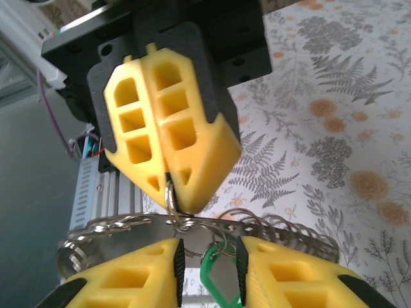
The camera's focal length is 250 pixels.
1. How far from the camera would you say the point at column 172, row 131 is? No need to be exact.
Approximately 10 cm.
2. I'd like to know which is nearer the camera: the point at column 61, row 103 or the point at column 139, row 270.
That would be the point at column 139, row 270.
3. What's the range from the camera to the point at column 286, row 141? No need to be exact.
About 39 cm.
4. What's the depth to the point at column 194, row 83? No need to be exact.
About 9 cm.
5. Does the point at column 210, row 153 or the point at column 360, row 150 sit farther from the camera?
I think the point at column 360, row 150.
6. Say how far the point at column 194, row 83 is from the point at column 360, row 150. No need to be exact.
About 33 cm apart.
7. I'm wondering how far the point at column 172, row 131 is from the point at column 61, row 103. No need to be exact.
About 68 cm.
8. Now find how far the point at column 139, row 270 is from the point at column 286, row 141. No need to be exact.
Best guess: 35 cm.
